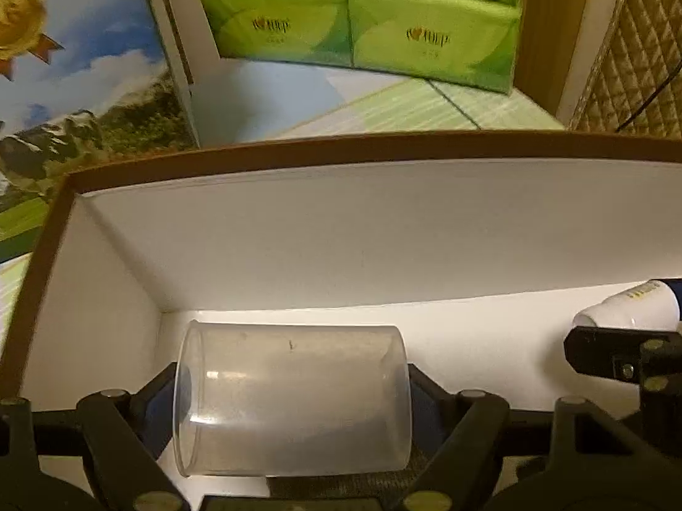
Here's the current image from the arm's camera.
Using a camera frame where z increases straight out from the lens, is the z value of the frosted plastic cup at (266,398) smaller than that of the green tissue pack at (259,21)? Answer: yes
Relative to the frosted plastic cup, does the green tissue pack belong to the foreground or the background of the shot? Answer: the background
